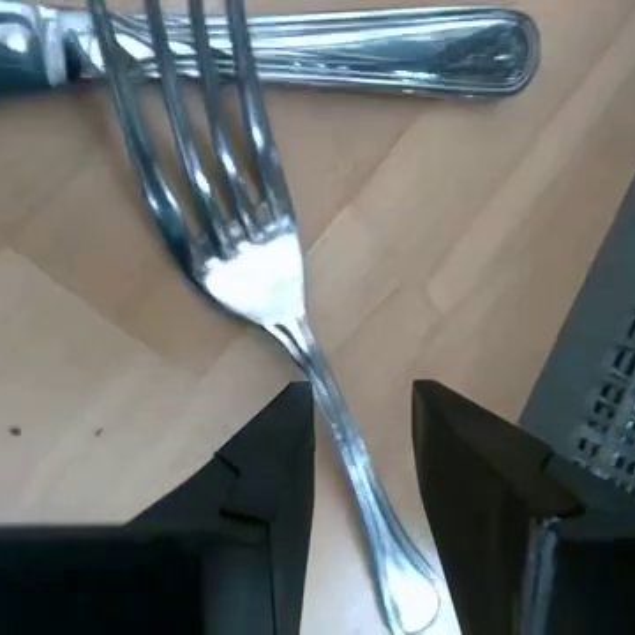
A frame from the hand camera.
1. If the image is covered over from the top downward, is the fork at (253, 265) hidden before the table knife at (270, 44)?
No.
2. Counting pixel rows from the top of the image, which of the table knife at (270, 44) or the fork at (253, 265) has the lower row index?
The table knife.
